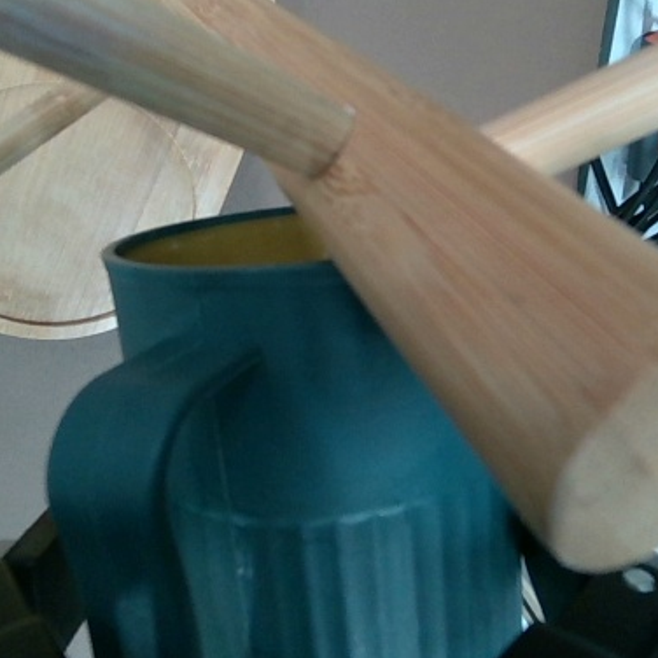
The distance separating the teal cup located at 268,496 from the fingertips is 8 cm.
